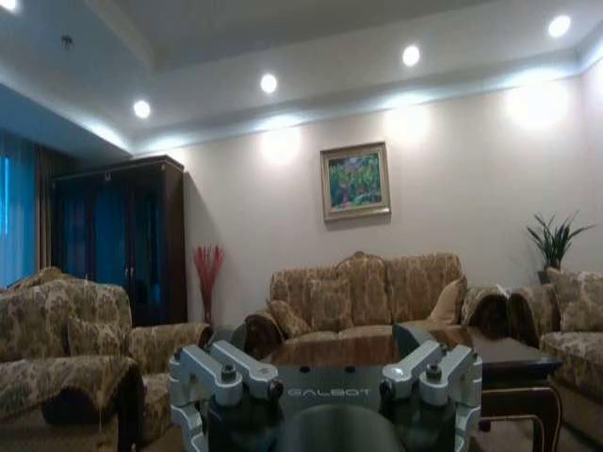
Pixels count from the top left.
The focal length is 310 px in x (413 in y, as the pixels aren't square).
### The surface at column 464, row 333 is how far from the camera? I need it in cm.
208.4 centimetres

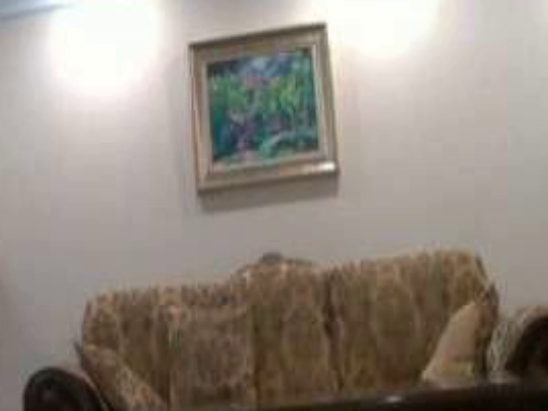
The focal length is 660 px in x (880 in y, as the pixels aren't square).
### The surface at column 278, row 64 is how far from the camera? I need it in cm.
378.6 centimetres

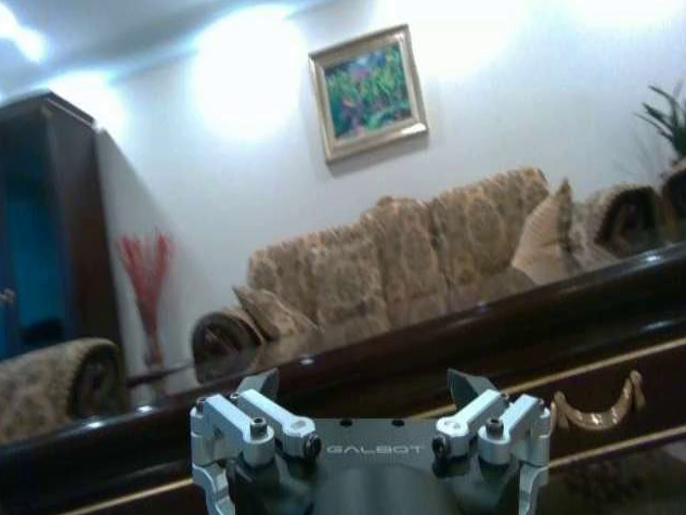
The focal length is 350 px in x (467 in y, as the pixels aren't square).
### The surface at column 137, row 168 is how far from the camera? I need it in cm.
278.9 centimetres

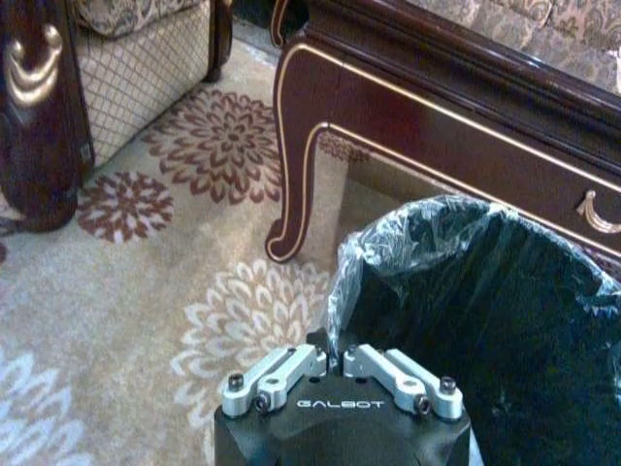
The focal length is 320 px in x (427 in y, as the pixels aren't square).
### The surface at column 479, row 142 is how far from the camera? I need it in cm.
57.7 centimetres

